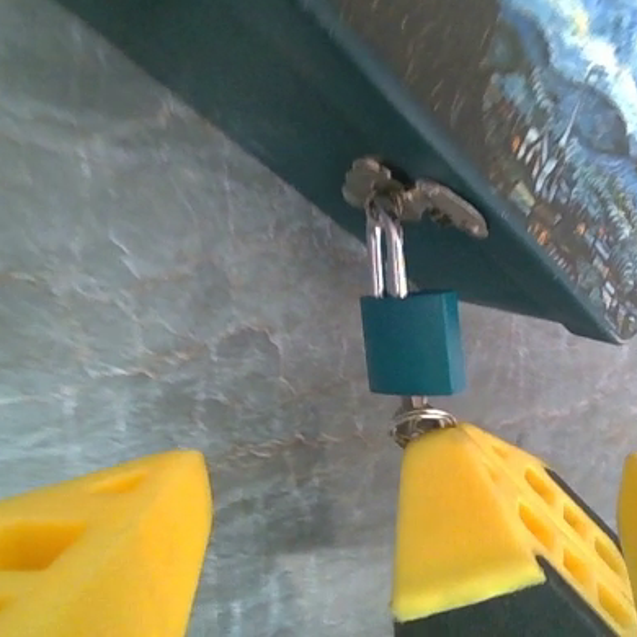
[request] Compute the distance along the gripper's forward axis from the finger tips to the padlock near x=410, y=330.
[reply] 0.057 m
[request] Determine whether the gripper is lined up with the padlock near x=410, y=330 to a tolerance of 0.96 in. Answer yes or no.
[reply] yes
